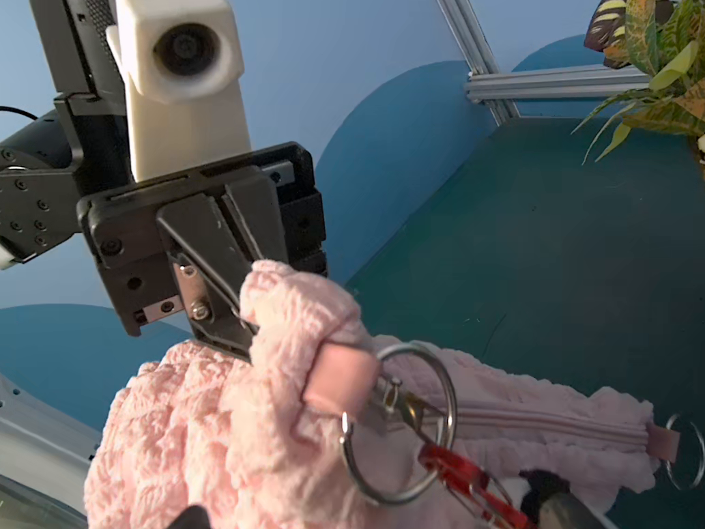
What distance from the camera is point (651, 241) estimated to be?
0.50 m

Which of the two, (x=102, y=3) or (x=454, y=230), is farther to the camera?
(x=454, y=230)

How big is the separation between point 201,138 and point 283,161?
0.04 meters

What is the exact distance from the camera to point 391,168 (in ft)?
2.82

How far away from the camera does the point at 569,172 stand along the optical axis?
66.4cm

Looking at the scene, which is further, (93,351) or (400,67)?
(400,67)

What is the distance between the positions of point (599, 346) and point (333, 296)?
1.352 feet

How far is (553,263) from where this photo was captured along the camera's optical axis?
56.3 cm

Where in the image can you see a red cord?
[469,482]

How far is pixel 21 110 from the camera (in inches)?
25.63

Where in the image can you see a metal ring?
(400,427)

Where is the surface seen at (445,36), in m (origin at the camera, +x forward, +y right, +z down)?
(0.849, 0.173, -0.392)

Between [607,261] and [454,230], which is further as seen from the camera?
[454,230]

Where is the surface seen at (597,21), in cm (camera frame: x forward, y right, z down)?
(41.6, 22.5, -20.7)

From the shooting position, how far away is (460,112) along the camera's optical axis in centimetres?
88.9

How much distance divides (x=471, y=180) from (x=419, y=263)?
7.41 inches

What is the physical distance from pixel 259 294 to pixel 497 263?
0.54 m

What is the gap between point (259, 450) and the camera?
12.0 cm

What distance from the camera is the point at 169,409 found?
0.578 feet
